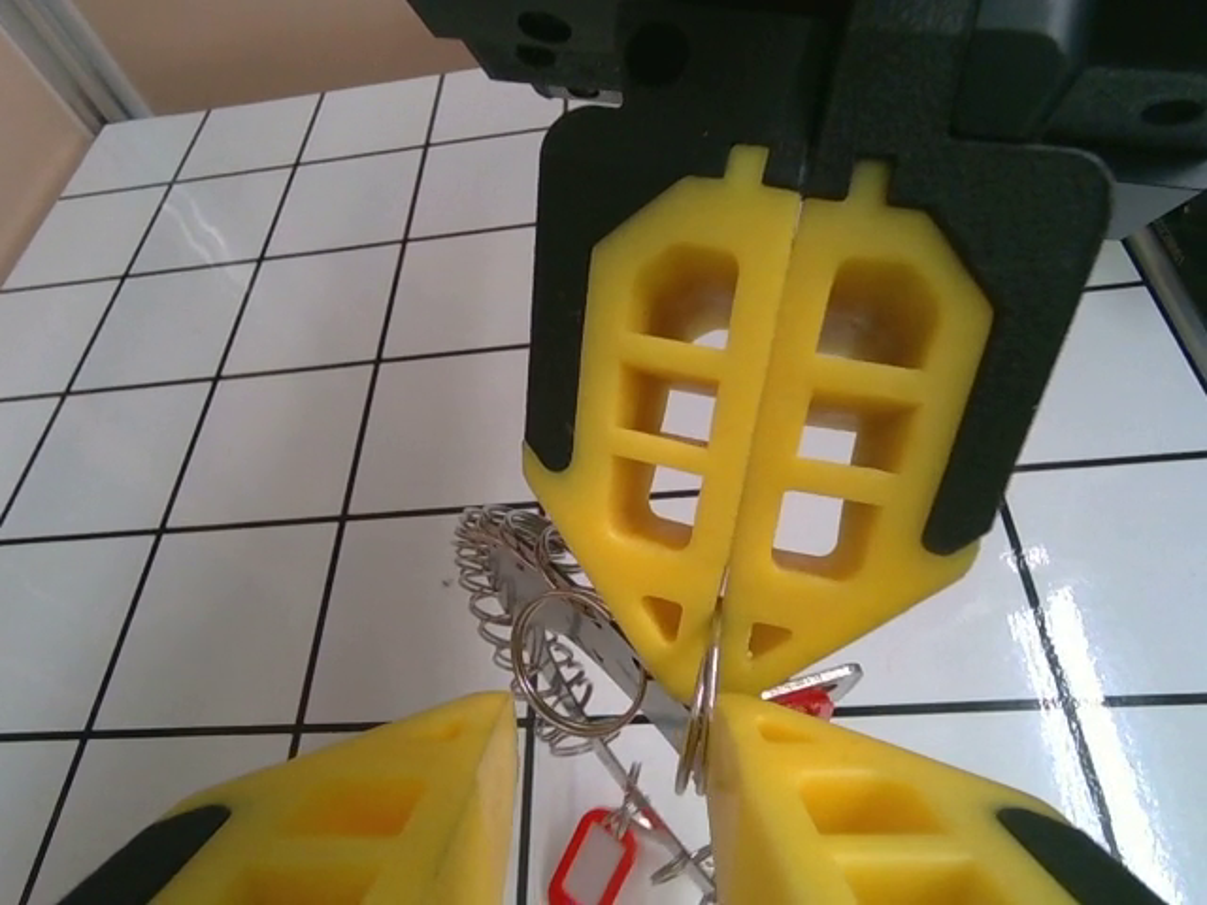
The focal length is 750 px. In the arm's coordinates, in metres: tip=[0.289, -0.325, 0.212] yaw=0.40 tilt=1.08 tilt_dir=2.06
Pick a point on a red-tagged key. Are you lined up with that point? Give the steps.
Red-tagged key: at (596, 862)
Going straight down, the gripper lands at: (705, 887)
Error right in the image: about -0.038 m
Error up in the image: about 0.008 m
Image right, in the arm's axes = (cos(yaw), sin(yaw)) = (cos(0.40), sin(0.40)) = (0.921, 0.389)
Image up, in the arm's axes = (-sin(yaw), cos(yaw)) = (-0.389, 0.921)
Move = error right * image right + error up * image up = -0.038 * (0.921, 0.389) + 0.008 * (-0.389, 0.921) = (-0.038, -0.007) m
Goal = tip + move = (0.289, -0.325) + (-0.038, -0.007) = (0.251, -0.332) m
Length of the move = sqrt((-0.038)^2 + (-0.007)^2) = 0.039 m
Lined up (within 0.02 m)? 0.039 >= 0.02, so no
